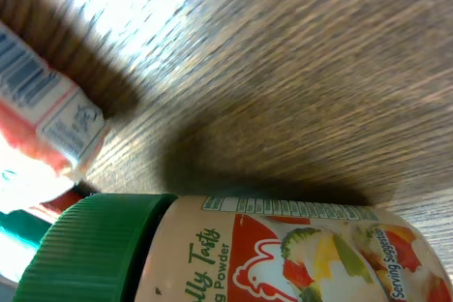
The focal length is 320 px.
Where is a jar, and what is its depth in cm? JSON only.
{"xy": [160, 268], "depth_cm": 6.1}
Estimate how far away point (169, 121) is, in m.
0.09
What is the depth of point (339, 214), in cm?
7.7
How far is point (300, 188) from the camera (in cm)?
9.4
